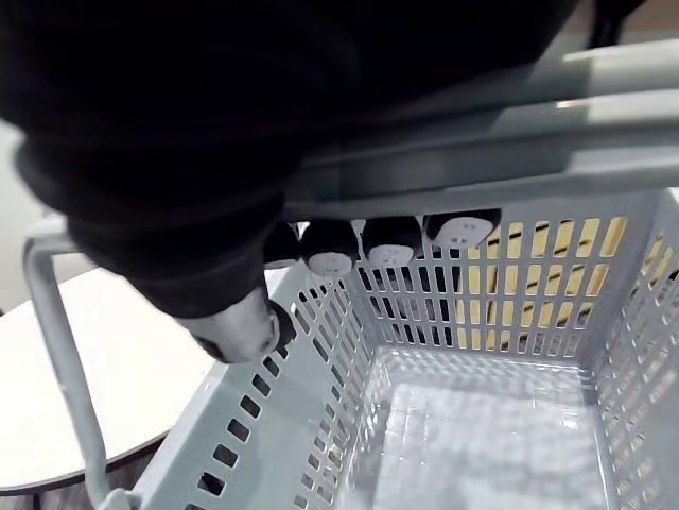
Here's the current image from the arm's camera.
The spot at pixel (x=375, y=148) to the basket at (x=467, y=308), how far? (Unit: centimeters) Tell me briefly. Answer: Around 28.9 cm.
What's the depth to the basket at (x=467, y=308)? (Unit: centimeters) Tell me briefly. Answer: Depth: 31.9 cm.
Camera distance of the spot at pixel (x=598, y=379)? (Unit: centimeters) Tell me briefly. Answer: Close to 28.6 cm.
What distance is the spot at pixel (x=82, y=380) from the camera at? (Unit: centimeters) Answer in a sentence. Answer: The spot at pixel (x=82, y=380) sits about 12.6 cm away.
